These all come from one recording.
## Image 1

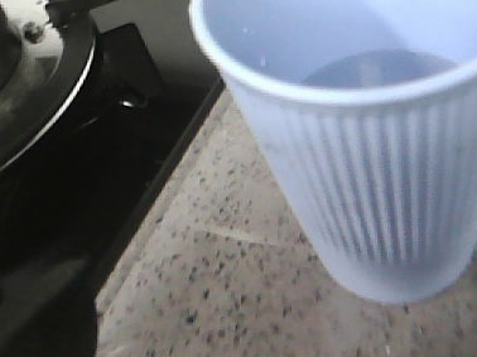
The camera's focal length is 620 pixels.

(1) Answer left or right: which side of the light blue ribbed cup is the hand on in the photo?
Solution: left
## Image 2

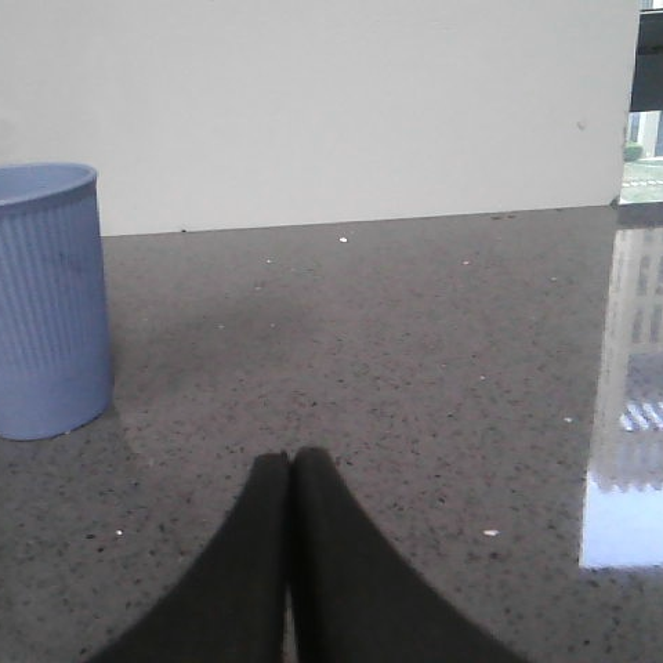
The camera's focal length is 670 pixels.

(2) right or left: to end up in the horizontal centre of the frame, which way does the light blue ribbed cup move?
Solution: right
